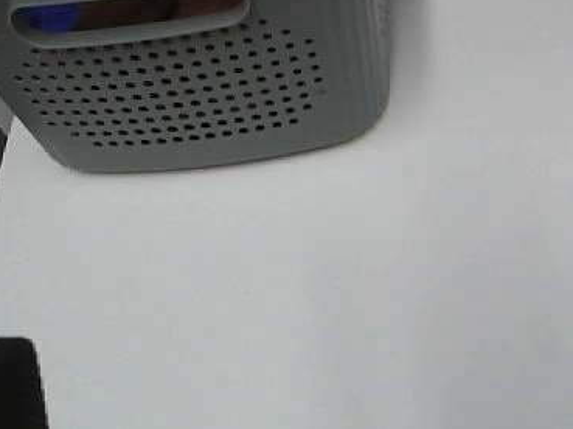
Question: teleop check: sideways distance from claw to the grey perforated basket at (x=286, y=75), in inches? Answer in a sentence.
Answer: Relative to the jaws, the side-to-side position of the grey perforated basket at (x=286, y=75) is 0.9 in left.

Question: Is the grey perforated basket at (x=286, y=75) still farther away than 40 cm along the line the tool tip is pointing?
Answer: no

